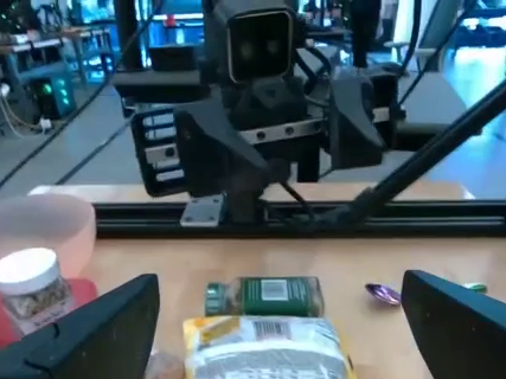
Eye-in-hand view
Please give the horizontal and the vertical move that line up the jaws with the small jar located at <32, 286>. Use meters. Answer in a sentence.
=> For the TCP to aim directly at the small jar located at <32, 286>, the required in-plane correction is 0.163 m to the left and 0.087 m down.
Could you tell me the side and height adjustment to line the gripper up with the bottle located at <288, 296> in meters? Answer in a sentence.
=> Relative to where the gripper currently aims, the bottle located at <288, 296> lies 0.030 m to the right and 0.130 m down.
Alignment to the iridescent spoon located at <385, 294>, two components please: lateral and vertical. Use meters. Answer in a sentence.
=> The in-plane displacement between the gripper axis and the iridescent spoon located at <385, 294> amounts to 0.135 m to the right and 0.153 m down.
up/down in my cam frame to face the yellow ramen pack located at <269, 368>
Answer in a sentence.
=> In image space, the end effector points at the yellow ramen pack located at <269, 368> after moving down.
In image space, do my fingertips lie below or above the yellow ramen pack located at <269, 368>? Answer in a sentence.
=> In the frame, the fingertips are above the yellow ramen pack located at <269, 368>.
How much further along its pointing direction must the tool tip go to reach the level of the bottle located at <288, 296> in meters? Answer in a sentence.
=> Depth-wise, along the approach, the bottle located at <288, 296> lies in front of the fingers by 0.203 m.
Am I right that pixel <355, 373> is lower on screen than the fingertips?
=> Yes.
